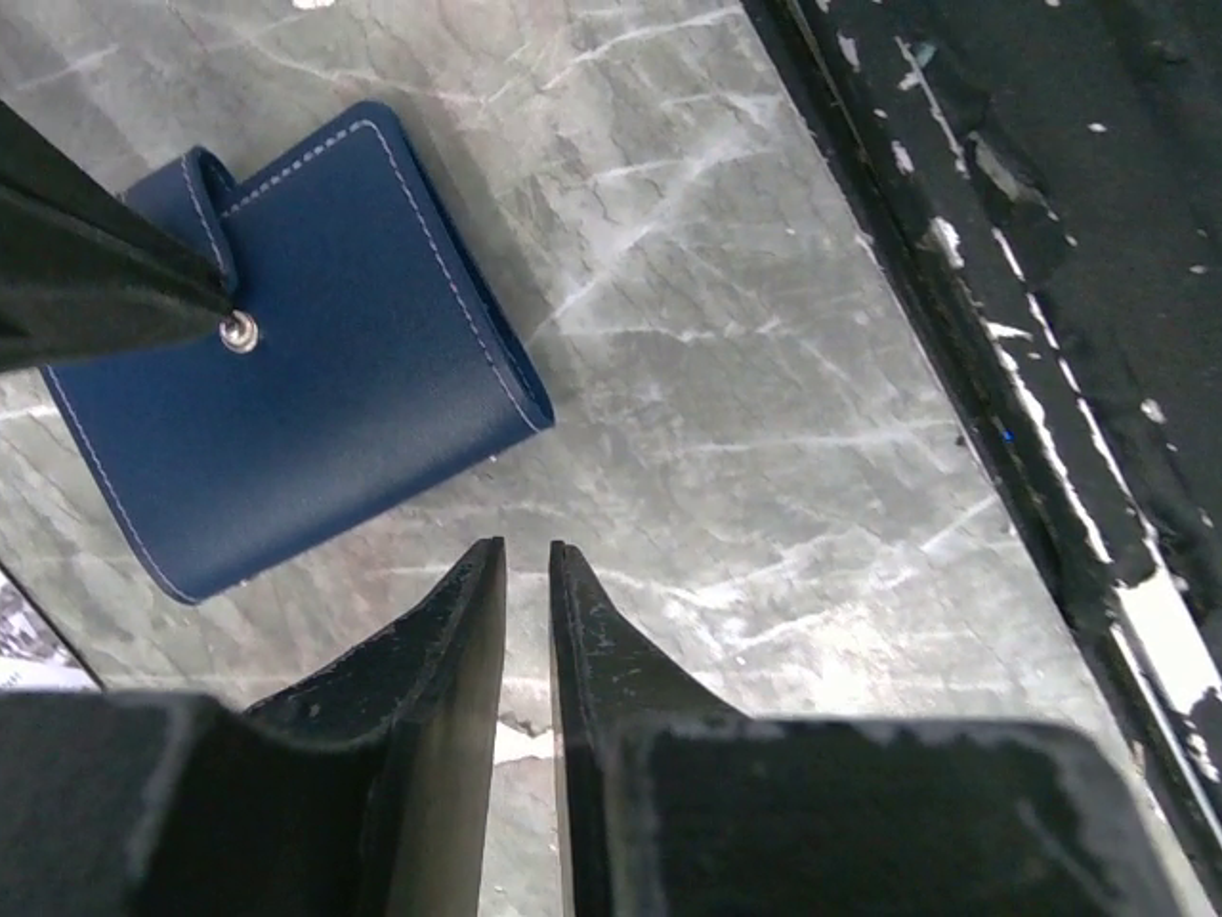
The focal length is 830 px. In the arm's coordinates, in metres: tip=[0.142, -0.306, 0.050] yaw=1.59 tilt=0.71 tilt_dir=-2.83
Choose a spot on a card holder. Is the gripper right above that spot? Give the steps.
Card holder: pixel (262, 430)
Where the gripper would land: (577, 505)
Gap right in the picture ≈ -0.067 m
Gap up in the picture ≈ 0.017 m
Picture right, in the arm's axes = (cos(yaw), sin(yaw)) = (cos(1.59), sin(1.59)) = (-0.019, 1.000)
Picture up, in the arm's axes = (-sin(yaw), cos(yaw)) = (-1.000, -0.019)
Move = gap right · picture right + gap up · picture up = -0.067 · (-0.019, 1.000) + 0.017 · (-1.000, -0.019) = (-0.016, -0.067) m
New position = tip + move = (0.142, -0.306) + (-0.016, -0.067) = (0.126, -0.373) m
Distance to move = √((-0.016)² + (-0.067)²) = 0.069 m
Lined up (within 0.02 m)? 0.069 ≥ 0.02, so no
